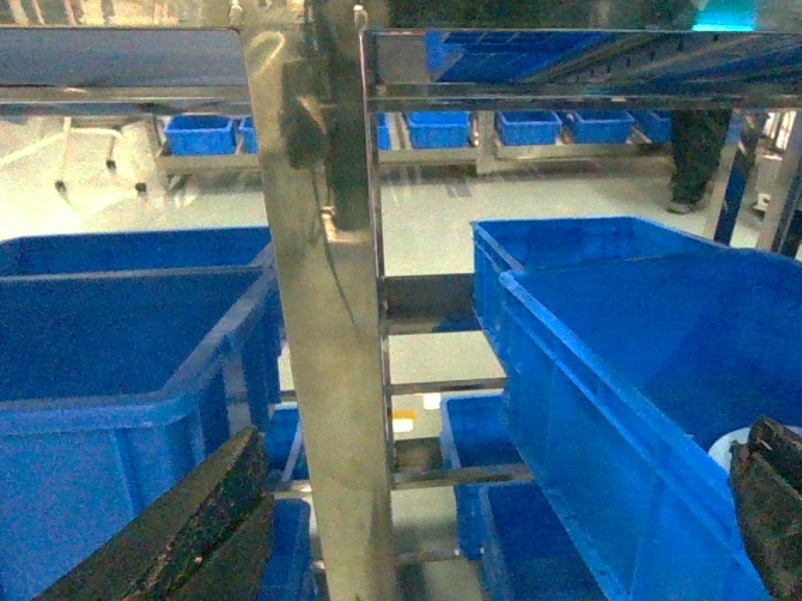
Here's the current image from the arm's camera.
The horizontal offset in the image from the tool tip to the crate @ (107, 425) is 21 cm to the left.
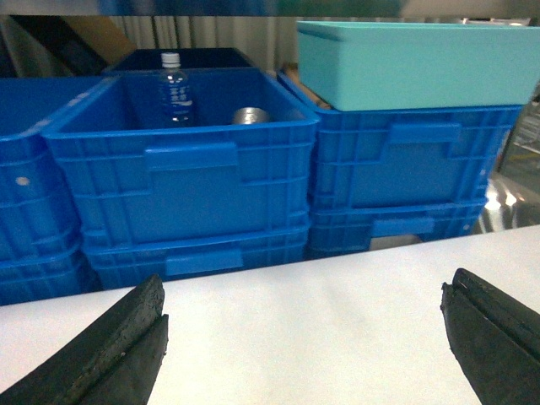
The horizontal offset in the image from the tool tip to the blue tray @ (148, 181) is 16 cm to the left.
